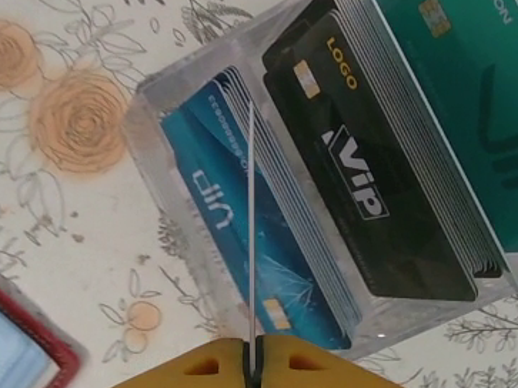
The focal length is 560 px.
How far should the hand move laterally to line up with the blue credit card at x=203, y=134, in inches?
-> 0.6in to the left
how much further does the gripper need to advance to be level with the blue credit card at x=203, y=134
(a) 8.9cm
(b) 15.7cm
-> (a)
